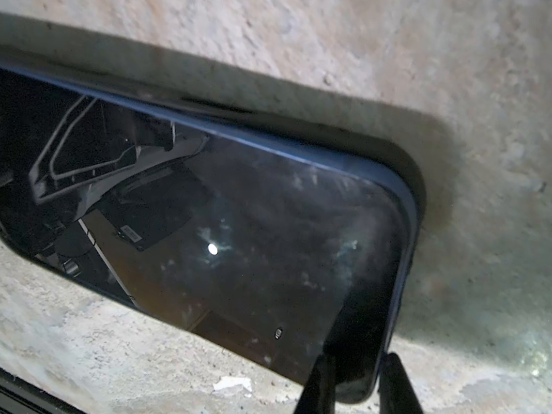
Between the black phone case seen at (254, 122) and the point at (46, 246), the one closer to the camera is the black phone case seen at (254, 122).
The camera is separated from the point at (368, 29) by 2.7 in.
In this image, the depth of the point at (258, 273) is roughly 3.9 in.
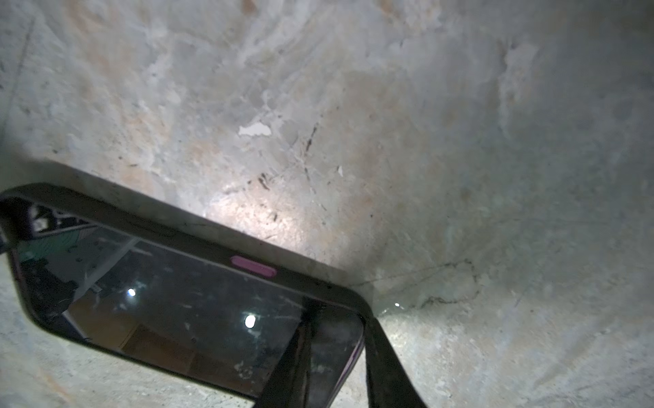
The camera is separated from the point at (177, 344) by 4.2 in.
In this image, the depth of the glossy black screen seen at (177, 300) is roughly 3.8 in.
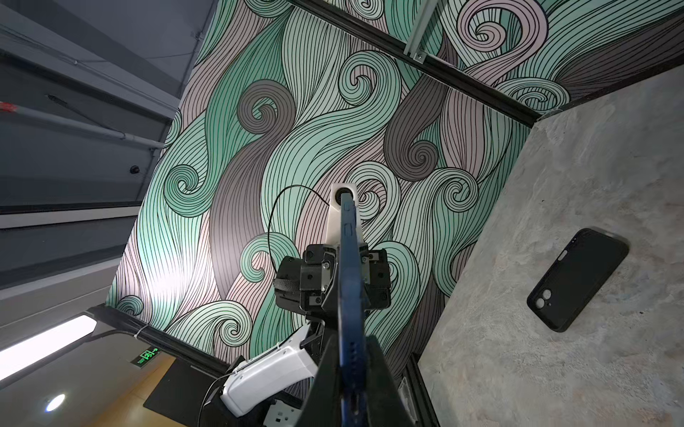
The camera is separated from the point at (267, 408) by 17.1 in.
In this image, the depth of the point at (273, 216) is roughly 28.7 in.
